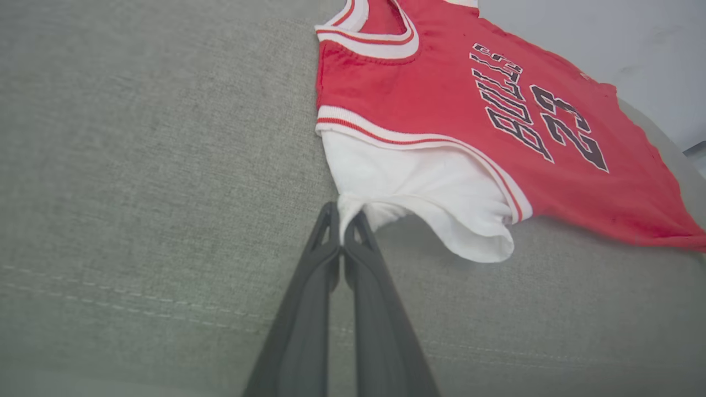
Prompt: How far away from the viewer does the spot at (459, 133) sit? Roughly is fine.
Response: 8 in

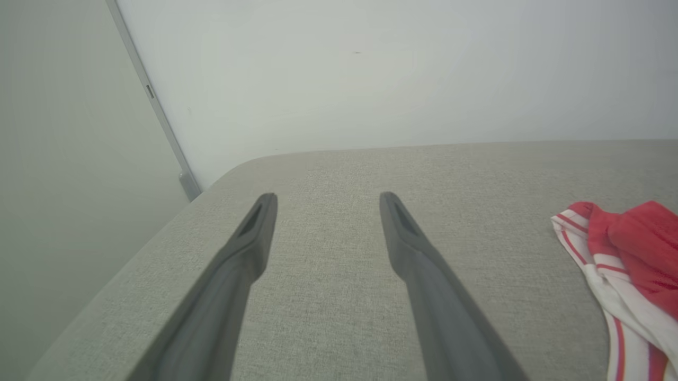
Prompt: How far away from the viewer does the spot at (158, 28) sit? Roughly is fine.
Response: 25 in

